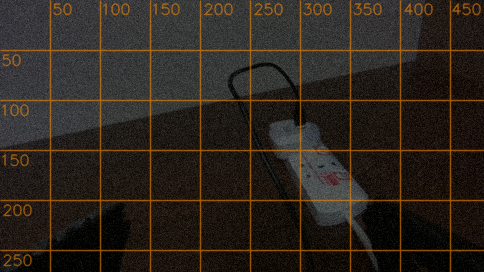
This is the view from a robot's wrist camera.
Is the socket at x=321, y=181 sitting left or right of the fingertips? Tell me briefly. That's right.
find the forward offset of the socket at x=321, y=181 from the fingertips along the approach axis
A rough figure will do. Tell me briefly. Around 7 inches to go.
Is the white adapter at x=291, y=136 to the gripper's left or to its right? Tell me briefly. Should be right.
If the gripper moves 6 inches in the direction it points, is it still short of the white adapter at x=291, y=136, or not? Yes.
